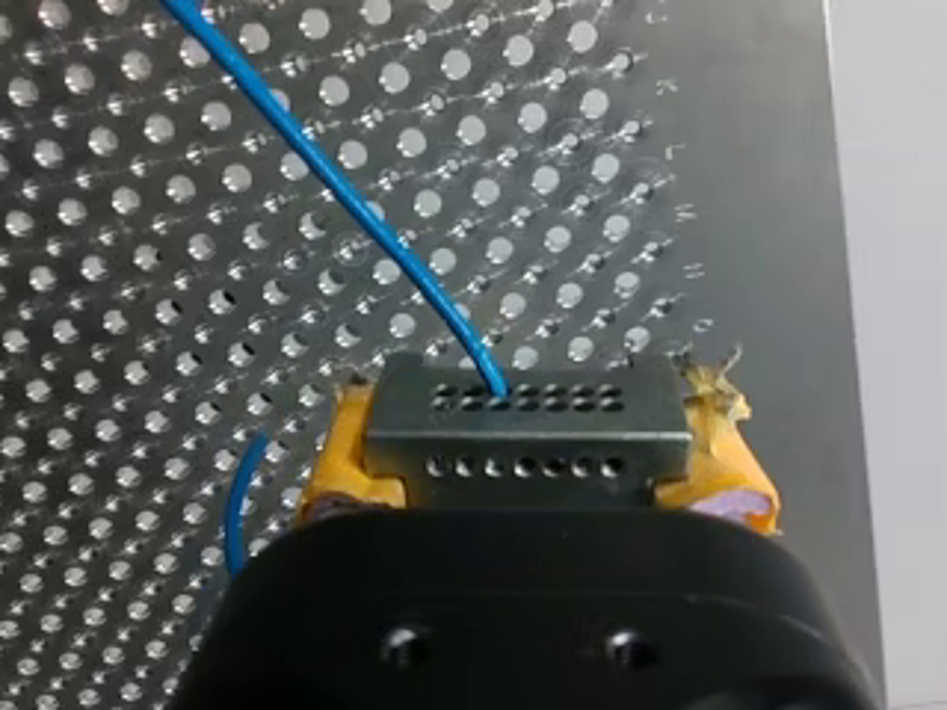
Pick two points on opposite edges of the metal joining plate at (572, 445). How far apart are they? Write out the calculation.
Real size ≈ 4.4 cm
Opposite edges: (368, 431), (688, 435)
Size in pixels = sqrt((688 - 368)^2 + (435 - 431)^2) = 320 px
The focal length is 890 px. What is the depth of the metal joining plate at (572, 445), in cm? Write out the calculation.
Distance from the camera = focal length * real size / size in pixels = 890 * 4.4 / 320 = 12.2 cm
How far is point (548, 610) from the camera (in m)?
0.080
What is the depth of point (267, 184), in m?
0.307
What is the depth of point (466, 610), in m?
0.080
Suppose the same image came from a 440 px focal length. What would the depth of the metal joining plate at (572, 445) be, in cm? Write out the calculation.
Distance from the camera = focal length * real size / size in pixels = 440 * 4.4 / 320 = 6.1 cm
